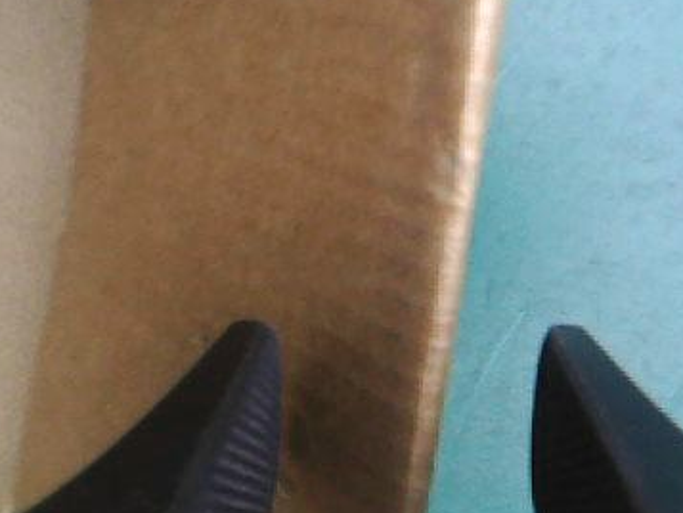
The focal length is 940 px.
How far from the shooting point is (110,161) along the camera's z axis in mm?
193

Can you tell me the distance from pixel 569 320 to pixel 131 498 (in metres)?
0.151

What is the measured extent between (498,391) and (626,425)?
0.421 feet

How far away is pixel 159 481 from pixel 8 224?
5.66 inches

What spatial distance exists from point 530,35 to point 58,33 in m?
0.102

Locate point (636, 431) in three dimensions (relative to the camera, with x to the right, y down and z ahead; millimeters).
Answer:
(29, 17, 93)

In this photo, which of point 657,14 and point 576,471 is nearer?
point 576,471

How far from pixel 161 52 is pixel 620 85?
3.93 inches

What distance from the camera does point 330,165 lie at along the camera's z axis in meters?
0.125

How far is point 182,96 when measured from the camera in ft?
0.537

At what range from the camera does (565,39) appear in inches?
7.91

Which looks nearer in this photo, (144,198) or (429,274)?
(429,274)

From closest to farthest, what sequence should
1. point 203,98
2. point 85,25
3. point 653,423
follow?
1. point 653,423
2. point 203,98
3. point 85,25

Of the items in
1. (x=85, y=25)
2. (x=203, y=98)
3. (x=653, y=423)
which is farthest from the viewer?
(x=85, y=25)

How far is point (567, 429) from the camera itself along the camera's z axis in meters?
0.103

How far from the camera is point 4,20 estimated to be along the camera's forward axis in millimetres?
203

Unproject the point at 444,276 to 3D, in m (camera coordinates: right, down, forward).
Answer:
(0.012, 0.002, 0.108)

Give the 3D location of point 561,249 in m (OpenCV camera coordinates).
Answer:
(0.050, -0.001, 0.213)

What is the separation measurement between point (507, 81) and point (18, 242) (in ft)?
0.373

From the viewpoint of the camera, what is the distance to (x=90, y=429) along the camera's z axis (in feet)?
0.654

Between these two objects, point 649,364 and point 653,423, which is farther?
point 649,364

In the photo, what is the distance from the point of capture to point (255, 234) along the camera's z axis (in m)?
0.143

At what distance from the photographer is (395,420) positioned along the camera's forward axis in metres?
0.117
